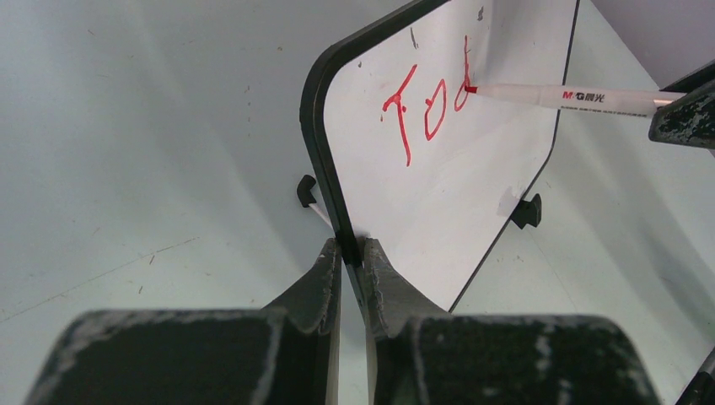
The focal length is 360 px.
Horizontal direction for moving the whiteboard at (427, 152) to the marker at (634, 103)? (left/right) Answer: Right
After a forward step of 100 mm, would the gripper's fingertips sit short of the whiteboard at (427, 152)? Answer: Nope
